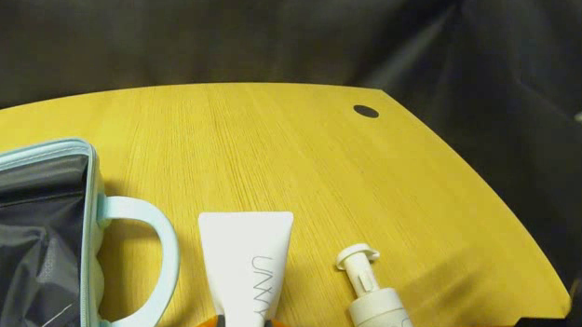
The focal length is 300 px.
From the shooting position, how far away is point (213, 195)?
0.33m

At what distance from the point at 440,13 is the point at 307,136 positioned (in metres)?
0.56

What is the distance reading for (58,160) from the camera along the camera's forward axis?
23.9 cm

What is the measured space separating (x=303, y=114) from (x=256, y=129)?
0.11 meters

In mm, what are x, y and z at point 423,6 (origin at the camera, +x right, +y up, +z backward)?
(338, 452, -593)

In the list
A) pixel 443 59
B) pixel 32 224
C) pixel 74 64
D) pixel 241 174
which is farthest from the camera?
pixel 443 59

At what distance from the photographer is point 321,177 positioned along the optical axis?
1.260ft

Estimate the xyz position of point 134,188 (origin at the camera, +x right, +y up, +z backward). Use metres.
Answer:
(-0.181, -0.029, -0.311)

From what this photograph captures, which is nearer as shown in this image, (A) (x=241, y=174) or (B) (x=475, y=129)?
(A) (x=241, y=174)

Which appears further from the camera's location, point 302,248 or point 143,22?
point 143,22

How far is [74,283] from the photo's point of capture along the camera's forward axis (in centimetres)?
17.9

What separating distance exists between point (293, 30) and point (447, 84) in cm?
44.8

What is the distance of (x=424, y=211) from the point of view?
1.194 ft

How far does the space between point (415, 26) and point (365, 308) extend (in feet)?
2.37

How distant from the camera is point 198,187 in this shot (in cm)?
33.2

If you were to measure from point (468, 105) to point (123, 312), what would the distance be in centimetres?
92.9

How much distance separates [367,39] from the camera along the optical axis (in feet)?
2.12

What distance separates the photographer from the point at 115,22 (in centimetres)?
43.1

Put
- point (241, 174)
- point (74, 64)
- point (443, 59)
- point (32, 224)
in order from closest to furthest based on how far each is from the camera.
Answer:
point (32, 224) < point (241, 174) < point (74, 64) < point (443, 59)

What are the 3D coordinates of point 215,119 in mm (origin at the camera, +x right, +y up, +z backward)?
(-121, 84, -474)

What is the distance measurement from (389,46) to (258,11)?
0.33m

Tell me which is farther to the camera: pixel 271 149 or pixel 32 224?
pixel 271 149

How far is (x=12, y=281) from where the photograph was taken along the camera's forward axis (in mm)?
155
